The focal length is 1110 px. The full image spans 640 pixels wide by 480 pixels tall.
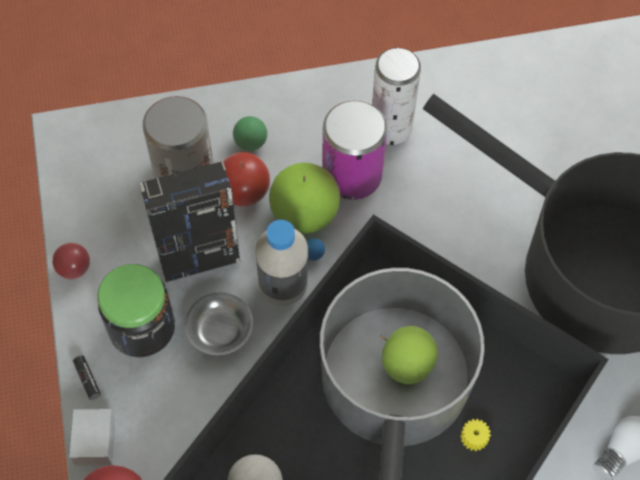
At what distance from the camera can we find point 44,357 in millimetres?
2034

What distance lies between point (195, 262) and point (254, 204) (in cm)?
11.7

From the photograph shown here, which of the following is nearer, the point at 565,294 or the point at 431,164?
the point at 565,294

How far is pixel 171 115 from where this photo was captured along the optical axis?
1262 mm

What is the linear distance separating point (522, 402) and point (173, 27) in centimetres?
144.1

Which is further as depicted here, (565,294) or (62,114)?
(62,114)

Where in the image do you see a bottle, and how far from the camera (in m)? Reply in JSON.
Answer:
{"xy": [282, 264], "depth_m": 1.191}

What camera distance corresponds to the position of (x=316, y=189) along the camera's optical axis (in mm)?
1260

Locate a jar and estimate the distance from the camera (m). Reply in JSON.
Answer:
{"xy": [136, 310], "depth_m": 1.164}

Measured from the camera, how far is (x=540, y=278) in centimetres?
122.4

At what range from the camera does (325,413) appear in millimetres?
1210

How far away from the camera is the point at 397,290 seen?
1.23 metres

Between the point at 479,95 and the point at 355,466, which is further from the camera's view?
the point at 479,95

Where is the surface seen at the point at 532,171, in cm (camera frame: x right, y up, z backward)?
(23.4, 7.6, -122.1)

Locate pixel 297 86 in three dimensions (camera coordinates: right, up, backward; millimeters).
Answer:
(-29, 196, -1417)

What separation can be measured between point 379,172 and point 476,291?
19.3cm

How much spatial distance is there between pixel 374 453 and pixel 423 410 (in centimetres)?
7.2

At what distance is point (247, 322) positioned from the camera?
124.9cm

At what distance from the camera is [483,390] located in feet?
4.02
